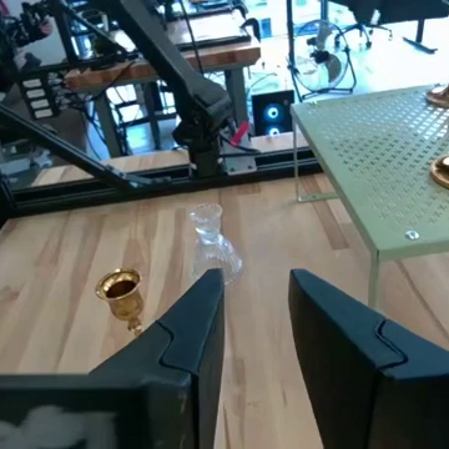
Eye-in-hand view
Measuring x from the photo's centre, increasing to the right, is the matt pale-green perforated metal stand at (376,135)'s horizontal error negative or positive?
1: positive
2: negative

1: positive

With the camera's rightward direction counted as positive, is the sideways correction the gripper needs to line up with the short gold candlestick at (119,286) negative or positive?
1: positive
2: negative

2: negative

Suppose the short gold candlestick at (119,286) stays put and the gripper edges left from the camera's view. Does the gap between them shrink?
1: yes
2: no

1: yes

